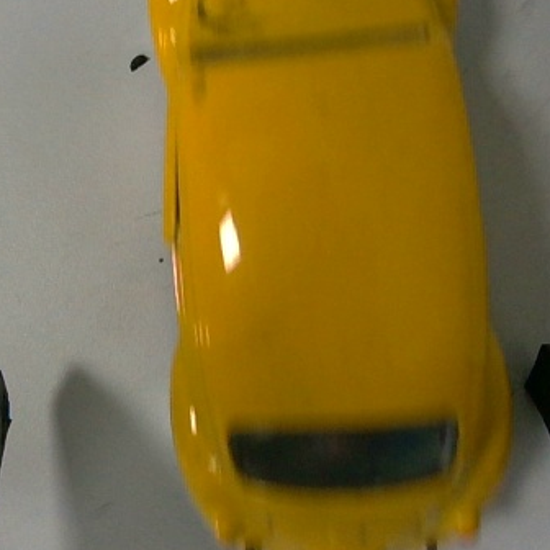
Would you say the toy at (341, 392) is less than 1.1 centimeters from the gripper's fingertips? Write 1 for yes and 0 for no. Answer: 0
